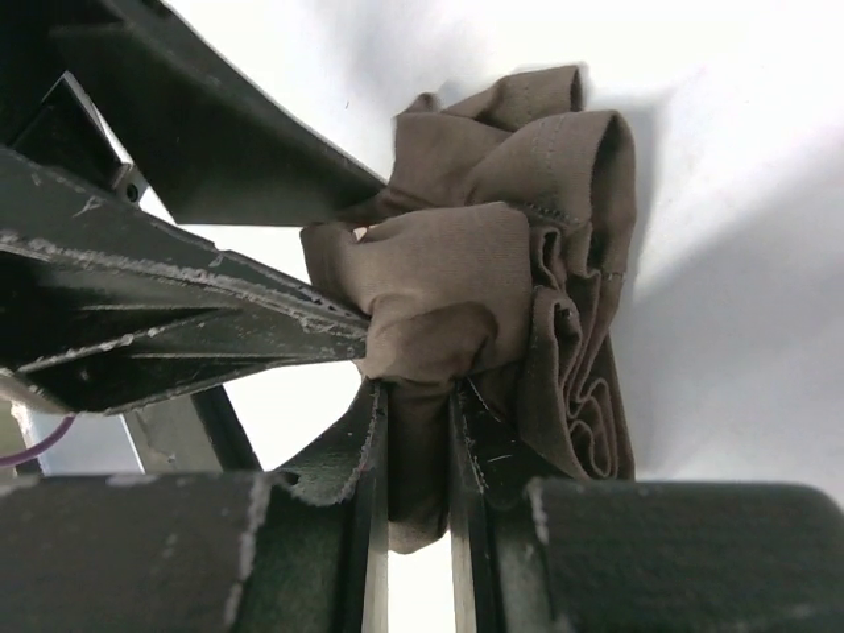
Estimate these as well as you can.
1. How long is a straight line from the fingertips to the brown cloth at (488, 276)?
Close to 43 millimeters.
